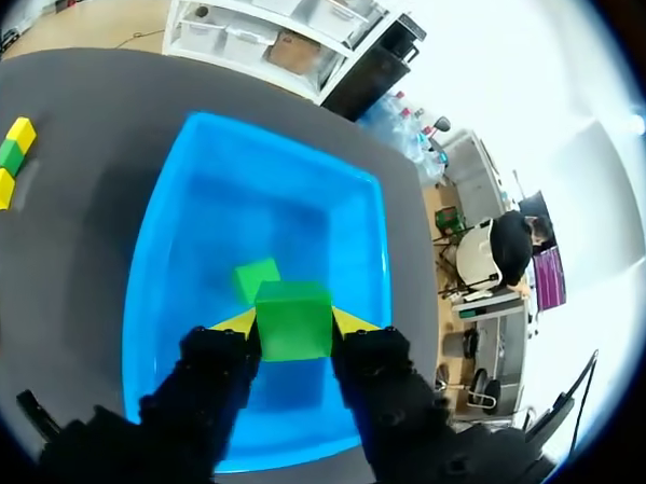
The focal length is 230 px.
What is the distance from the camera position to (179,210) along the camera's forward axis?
15.7cm

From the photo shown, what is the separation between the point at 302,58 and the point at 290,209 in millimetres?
1458

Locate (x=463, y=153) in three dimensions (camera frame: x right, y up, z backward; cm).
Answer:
(154.9, 92.3, -200.5)

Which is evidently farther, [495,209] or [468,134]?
[495,209]

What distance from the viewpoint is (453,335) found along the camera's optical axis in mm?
1502

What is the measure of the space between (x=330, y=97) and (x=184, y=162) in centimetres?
157.5

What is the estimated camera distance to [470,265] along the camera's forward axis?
115.6cm

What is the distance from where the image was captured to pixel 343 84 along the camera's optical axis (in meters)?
1.261

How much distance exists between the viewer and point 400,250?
309 mm

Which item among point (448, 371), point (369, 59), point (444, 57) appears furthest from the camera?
point (448, 371)

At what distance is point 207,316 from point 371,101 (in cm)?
168.7

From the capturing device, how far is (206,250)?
167mm

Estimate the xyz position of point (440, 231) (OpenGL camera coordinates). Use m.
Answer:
(1.052, 0.083, -1.847)

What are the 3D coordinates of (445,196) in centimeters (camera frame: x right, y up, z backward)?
(128.1, 44.6, -208.5)

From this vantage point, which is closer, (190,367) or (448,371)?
(190,367)

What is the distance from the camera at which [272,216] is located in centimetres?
20.7

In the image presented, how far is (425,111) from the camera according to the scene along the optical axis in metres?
1.662

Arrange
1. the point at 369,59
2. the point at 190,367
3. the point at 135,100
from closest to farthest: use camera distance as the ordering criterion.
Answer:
the point at 190,367, the point at 135,100, the point at 369,59

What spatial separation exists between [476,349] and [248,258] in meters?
2.066

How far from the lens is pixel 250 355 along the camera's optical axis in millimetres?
83

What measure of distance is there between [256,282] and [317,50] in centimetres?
152.1

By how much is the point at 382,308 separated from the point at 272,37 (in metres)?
1.460

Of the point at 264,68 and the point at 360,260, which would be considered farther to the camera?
the point at 264,68
